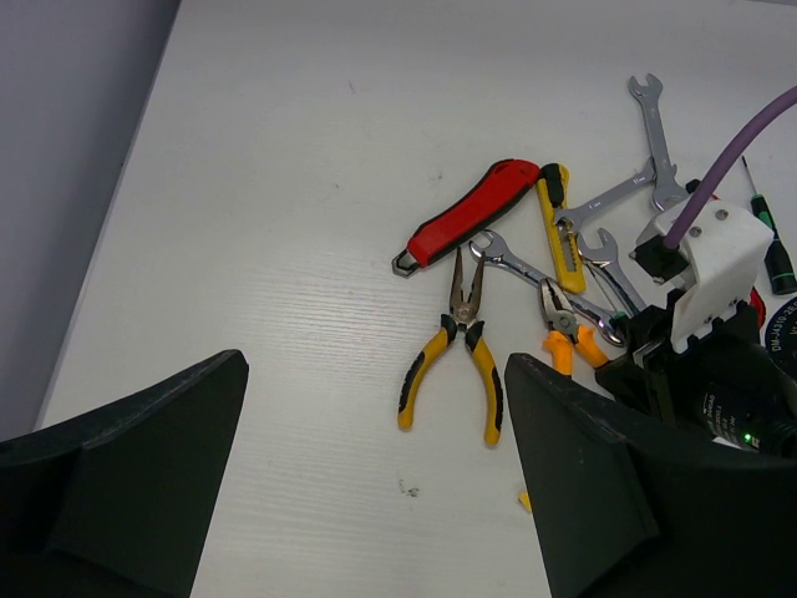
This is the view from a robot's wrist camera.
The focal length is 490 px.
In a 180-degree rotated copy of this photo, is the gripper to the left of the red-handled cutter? no
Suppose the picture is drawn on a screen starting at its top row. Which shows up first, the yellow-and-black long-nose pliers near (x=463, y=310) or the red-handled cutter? the red-handled cutter
